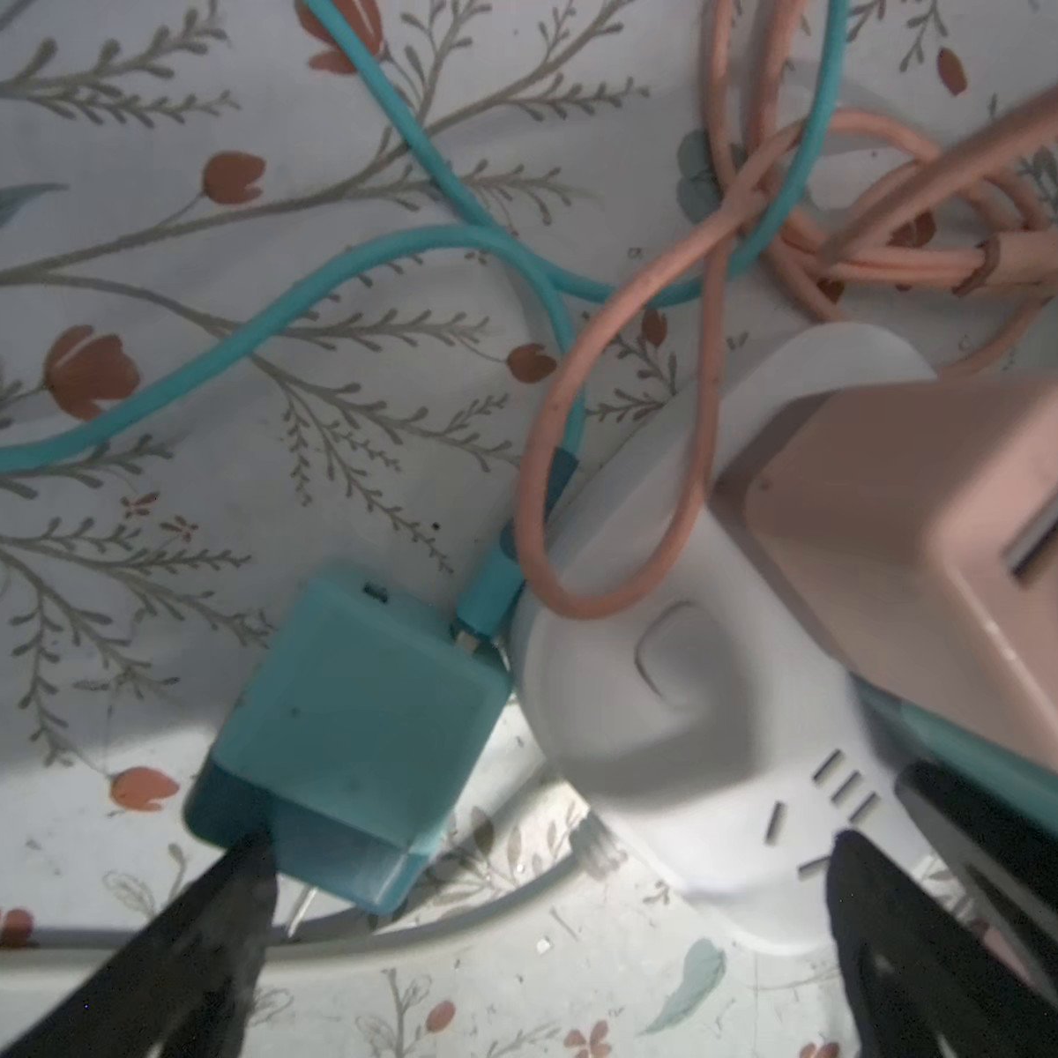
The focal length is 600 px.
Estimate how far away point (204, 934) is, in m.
0.075
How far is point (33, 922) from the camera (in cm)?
11.7
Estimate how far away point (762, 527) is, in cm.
8.5
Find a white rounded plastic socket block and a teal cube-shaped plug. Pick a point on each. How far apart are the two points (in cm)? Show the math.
White rounded plastic socket block: pixel (698, 718), depth ≈ 10.6 cm
Teal cube-shaped plug: pixel (346, 751), depth ≈ 9.8 cm
Gap across the image ≈ 6.0 cm
Depth gap = 10.6 - 9.8 = 0.8 cm
Total distance = √(gap across the image² + depth gap²) = √(6.0² + 0.8²) = 6.1 cm
